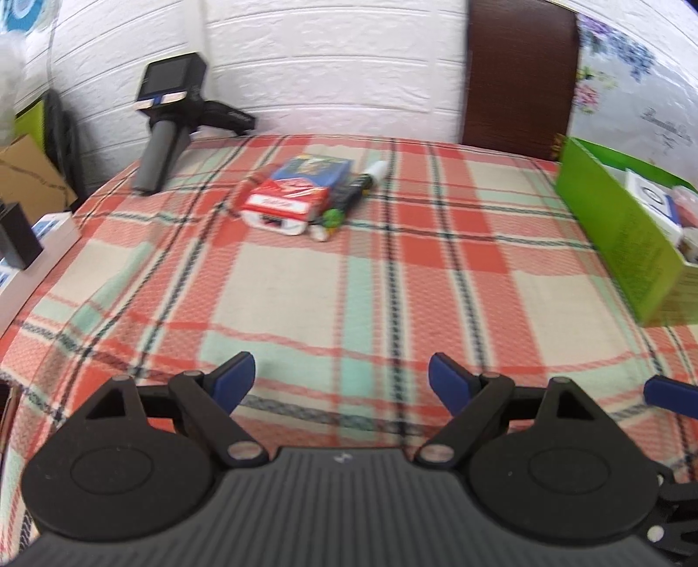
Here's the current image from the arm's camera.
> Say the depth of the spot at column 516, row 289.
20.2 centimetres
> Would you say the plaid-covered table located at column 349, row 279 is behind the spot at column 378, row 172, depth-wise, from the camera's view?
Nope
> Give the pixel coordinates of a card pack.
column 289, row 196
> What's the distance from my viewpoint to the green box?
20.7 centimetres
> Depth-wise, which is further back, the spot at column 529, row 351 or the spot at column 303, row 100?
The spot at column 303, row 100
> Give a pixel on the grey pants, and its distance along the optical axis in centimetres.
The camera can't see the grey pants from here.
